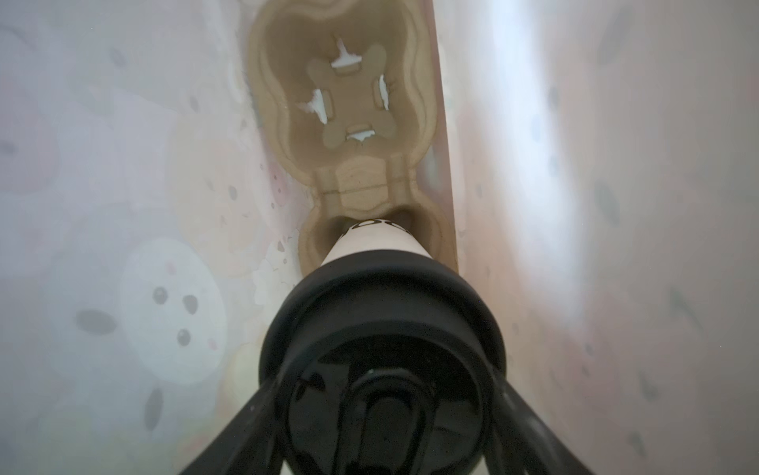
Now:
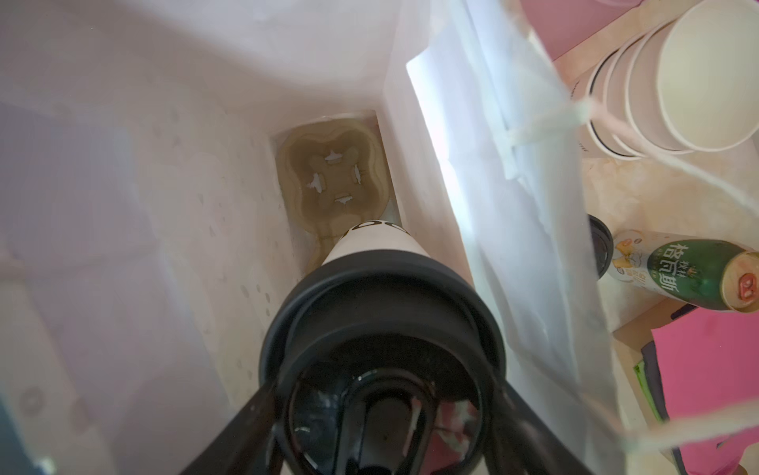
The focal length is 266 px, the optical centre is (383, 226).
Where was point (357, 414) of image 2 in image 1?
moved
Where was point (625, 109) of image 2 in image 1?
out of view
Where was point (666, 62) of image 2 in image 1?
out of view
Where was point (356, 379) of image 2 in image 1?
moved
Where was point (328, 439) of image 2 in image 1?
moved
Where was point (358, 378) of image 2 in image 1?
moved
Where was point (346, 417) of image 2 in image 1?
moved
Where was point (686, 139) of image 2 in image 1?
out of view
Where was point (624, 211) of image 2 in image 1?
out of view
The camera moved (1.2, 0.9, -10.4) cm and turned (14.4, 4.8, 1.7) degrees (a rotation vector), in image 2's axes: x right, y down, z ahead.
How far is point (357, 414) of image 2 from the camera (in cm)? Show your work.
Match in image 1: it moved, so can't triangulate
Depth ≈ 7.3 cm
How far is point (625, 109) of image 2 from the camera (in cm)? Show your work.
Match in image 1: out of view, so can't triangulate
Depth ≈ 18.7 cm
